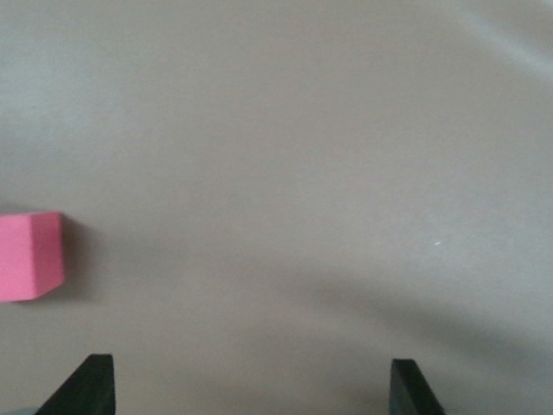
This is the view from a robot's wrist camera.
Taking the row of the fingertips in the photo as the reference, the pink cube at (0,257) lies above it.
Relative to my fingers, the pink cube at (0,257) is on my left.
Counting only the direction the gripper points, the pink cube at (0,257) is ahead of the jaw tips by 158 mm.
